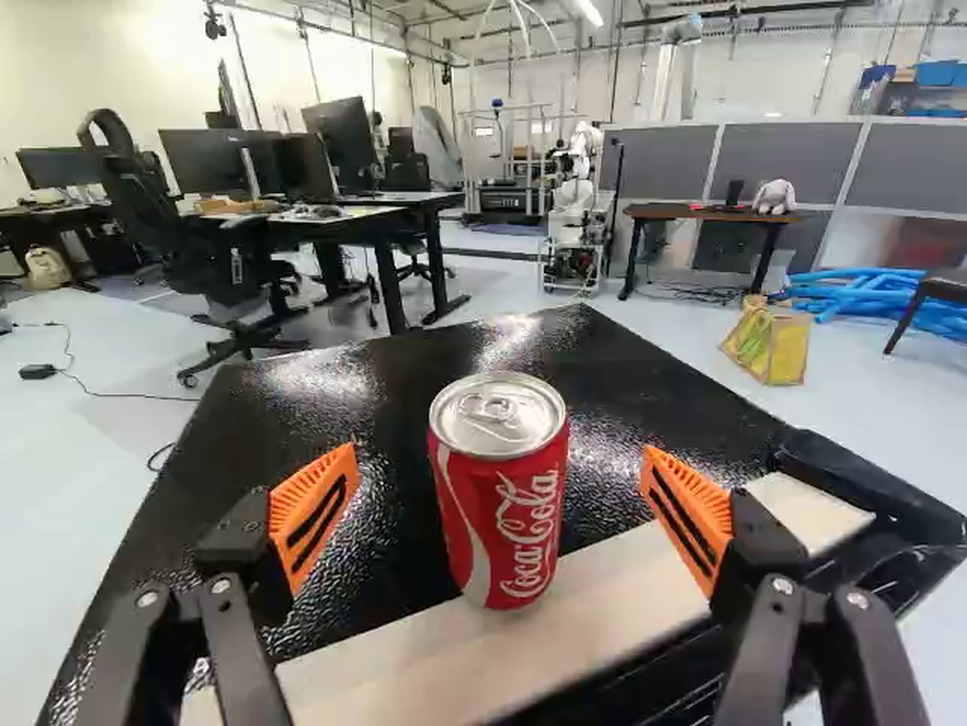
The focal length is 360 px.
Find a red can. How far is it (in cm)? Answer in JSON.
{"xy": [522, 530], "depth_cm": 14.2}
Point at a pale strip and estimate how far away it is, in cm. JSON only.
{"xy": [364, 682], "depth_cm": 15.4}
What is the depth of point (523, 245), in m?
4.48
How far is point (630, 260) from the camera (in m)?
2.76
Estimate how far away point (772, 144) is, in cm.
251.9
